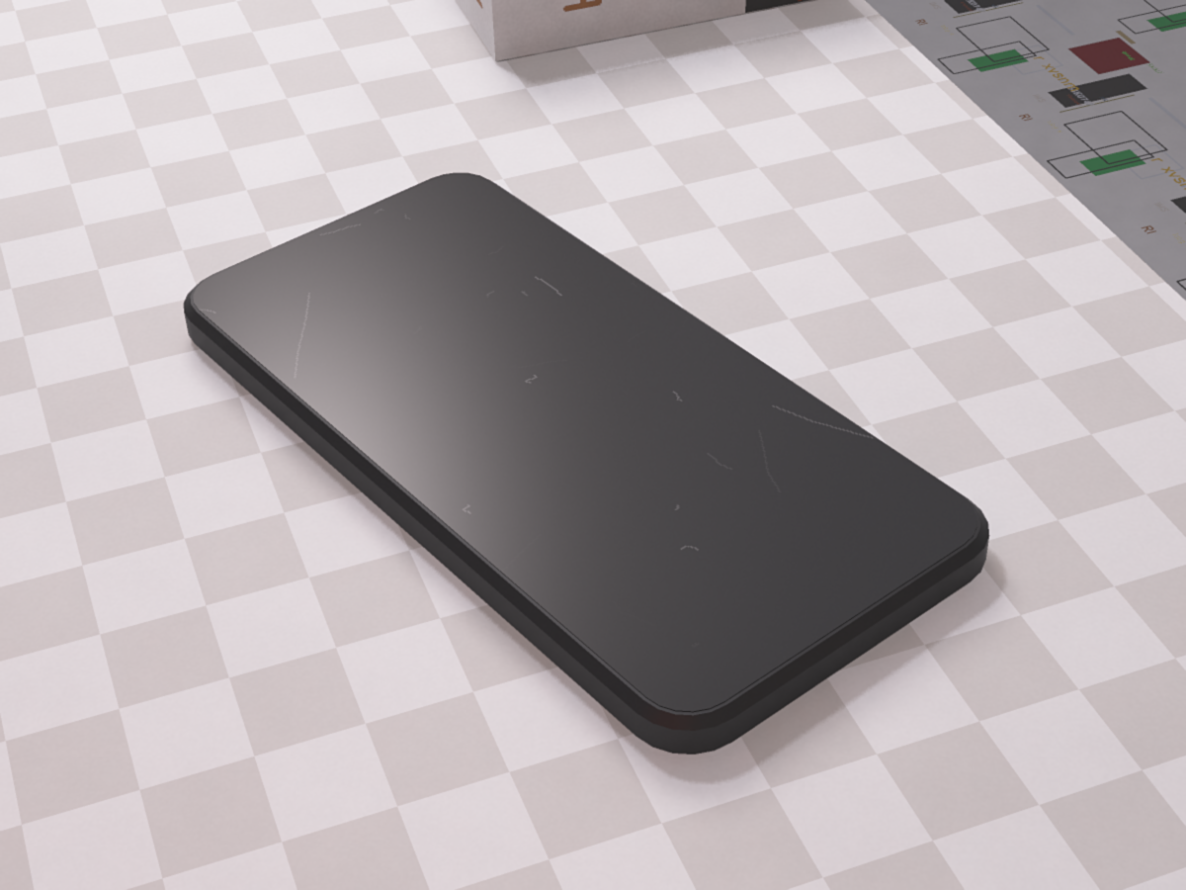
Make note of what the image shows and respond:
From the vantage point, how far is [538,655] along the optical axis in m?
0.287

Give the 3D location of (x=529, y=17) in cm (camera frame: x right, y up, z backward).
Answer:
(-1.4, 9.4, -42.1)

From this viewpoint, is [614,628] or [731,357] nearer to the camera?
[614,628]

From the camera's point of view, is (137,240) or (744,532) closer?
(744,532)

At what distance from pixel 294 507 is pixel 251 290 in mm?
52

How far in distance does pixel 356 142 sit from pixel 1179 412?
0.176 m

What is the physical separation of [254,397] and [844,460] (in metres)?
0.103

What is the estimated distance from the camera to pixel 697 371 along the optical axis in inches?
12.83

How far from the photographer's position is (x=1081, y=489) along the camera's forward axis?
31.3cm

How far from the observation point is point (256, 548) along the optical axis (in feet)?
1.007

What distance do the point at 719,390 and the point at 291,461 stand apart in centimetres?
7.3

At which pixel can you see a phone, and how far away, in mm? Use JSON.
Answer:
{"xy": [590, 456], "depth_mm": 310}

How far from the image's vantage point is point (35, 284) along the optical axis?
365mm

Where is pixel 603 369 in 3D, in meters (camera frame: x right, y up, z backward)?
(0.002, 0.013, -0.327)

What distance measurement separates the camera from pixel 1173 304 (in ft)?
1.152

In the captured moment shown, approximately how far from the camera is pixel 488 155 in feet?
1.300

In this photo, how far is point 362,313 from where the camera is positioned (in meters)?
0.341

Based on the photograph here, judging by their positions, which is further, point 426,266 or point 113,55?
point 113,55
